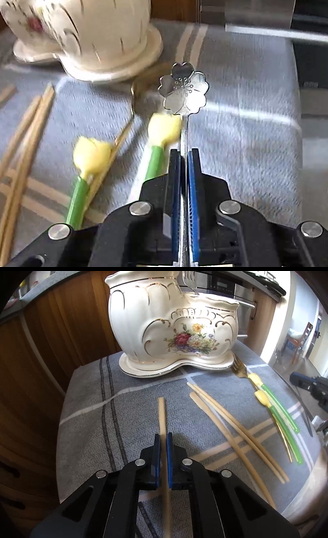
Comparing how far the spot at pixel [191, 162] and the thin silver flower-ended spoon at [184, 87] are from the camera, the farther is the thin silver flower-ended spoon at [184, 87].
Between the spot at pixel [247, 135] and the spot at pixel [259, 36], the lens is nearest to the spot at pixel [247, 135].
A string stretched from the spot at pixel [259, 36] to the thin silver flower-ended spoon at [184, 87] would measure 17.5 cm.
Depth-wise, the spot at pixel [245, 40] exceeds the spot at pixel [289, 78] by 3.9 cm.
